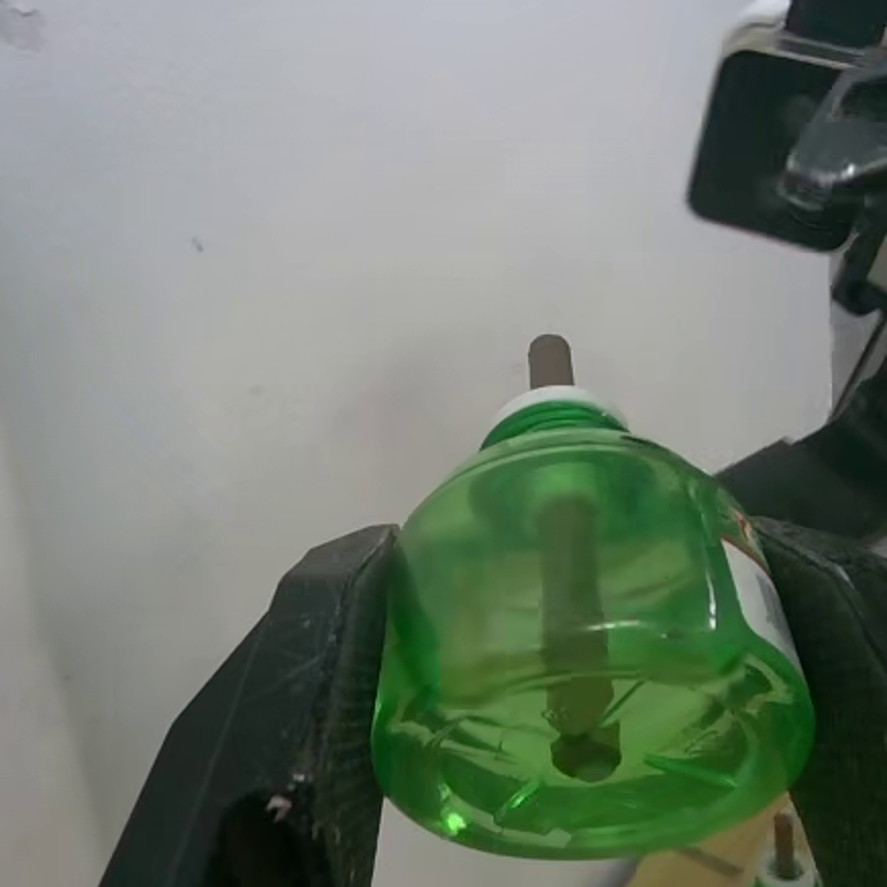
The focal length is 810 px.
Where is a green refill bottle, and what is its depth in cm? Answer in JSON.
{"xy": [594, 696], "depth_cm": 7.5}
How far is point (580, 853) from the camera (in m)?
0.085
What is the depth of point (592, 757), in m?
0.080
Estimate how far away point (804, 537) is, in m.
0.084
